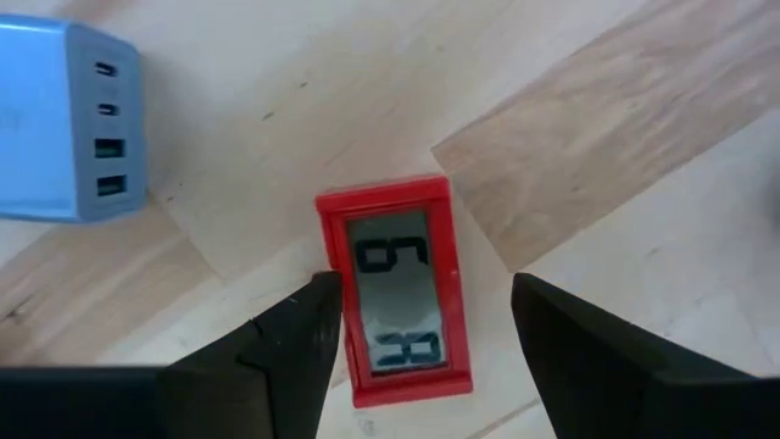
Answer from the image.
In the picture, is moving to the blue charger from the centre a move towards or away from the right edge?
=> Away from.
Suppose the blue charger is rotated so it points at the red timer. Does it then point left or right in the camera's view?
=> Right.
